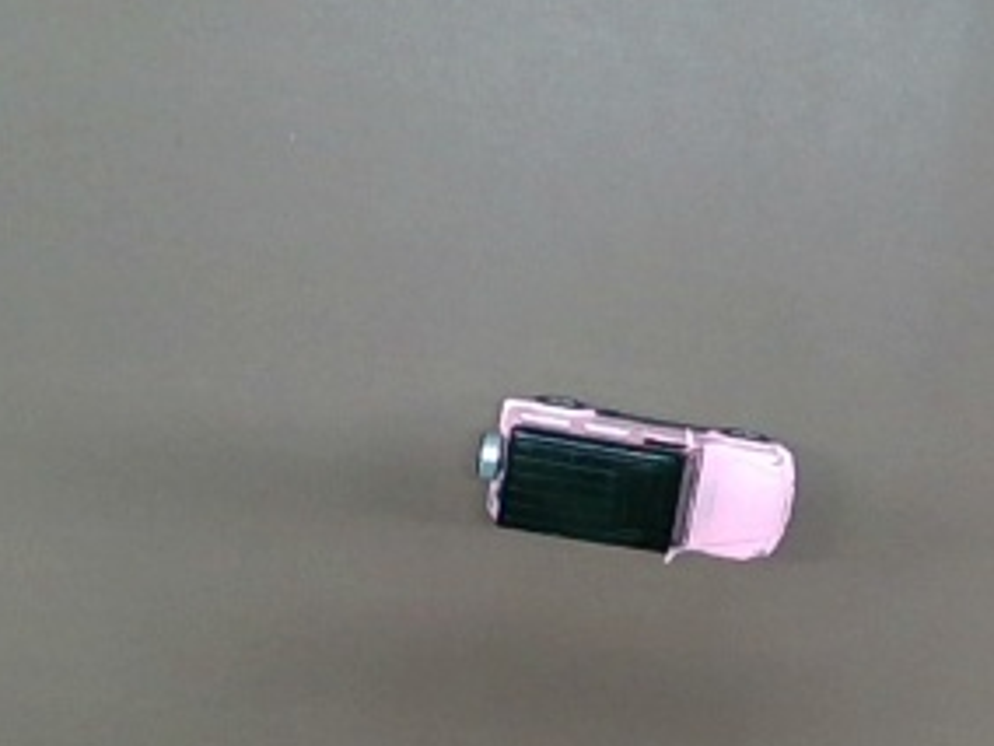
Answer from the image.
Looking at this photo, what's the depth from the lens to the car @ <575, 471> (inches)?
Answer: Maybe 21.1 inches.
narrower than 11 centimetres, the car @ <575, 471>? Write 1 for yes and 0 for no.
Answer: 1
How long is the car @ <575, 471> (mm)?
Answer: It's 129 millimetres long.
